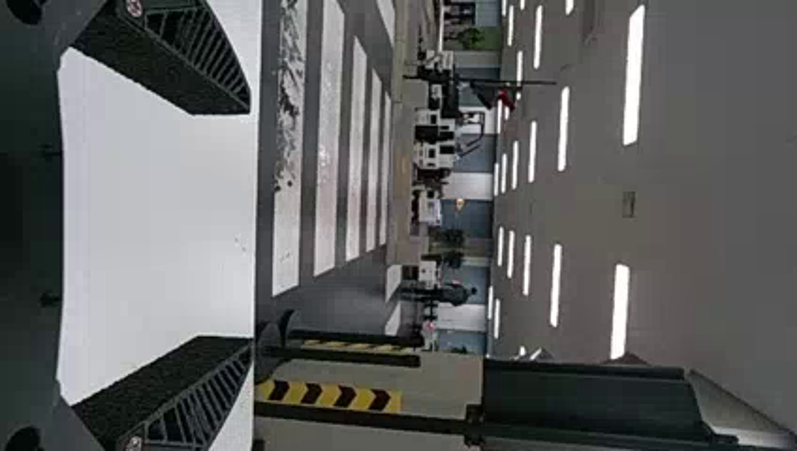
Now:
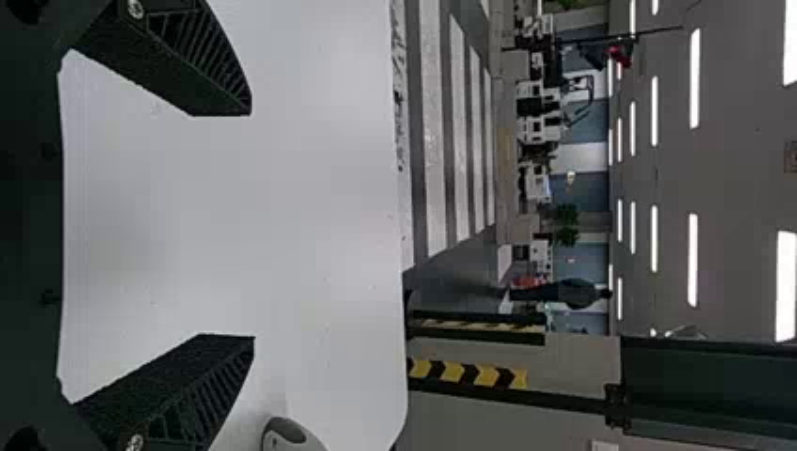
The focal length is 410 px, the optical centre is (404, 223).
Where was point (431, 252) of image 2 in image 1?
[317, 271]
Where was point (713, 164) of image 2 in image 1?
[574, 203]
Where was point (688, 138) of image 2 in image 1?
[557, 179]
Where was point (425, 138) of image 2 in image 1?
[319, 154]
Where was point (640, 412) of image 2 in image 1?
[494, 430]
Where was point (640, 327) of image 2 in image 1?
[512, 346]
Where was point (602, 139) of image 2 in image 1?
[489, 171]
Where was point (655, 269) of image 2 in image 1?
[526, 293]
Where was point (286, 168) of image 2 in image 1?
[103, 197]
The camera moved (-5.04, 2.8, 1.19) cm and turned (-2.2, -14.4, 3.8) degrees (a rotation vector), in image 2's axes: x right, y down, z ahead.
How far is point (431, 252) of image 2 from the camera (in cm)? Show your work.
Same point in image 1: (317, 271)
Lens distortion: small
With the camera's turn undone = (317, 271) rotated by (2.2, 14.4, -3.8) degrees = (424, 256)
Shift in x = 424 - 431 = -7 px, too small to triangulate
Depth by eye ≈ 326.9 cm
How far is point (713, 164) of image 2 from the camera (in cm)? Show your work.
Same point in image 1: (574, 203)
Lens distortion: small
With the camera's turn undone = (574, 203) rotated by (2.2, 14.4, -3.8) degrees = (710, 166)
Shift in x = 710 - 713 = -3 px, too small to triangulate
Depth by eye ≈ 475.0 cm
